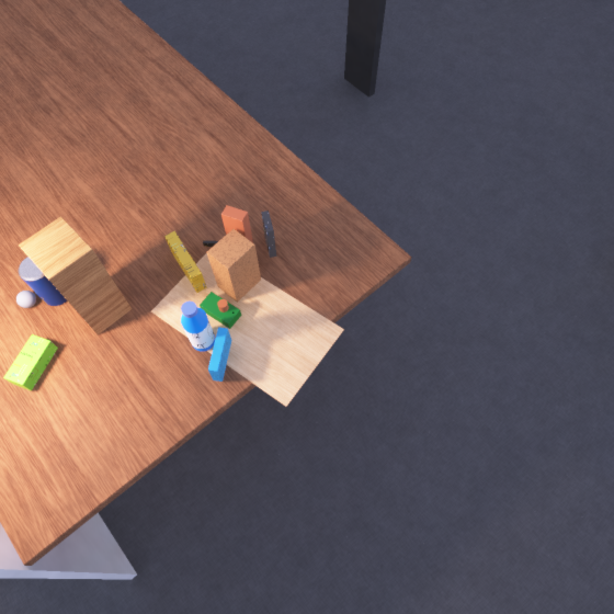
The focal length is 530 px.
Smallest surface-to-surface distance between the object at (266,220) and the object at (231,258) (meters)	0.058 meters
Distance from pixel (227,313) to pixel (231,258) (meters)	0.138 meters
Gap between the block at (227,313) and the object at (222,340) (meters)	0.026 meters
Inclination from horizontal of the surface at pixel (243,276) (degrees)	90°
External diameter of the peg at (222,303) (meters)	0.021 meters
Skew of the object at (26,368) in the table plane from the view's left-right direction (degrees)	70°
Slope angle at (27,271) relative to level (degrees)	1°
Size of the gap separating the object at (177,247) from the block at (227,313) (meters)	0.029 meters
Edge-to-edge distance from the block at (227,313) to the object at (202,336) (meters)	0.028 meters
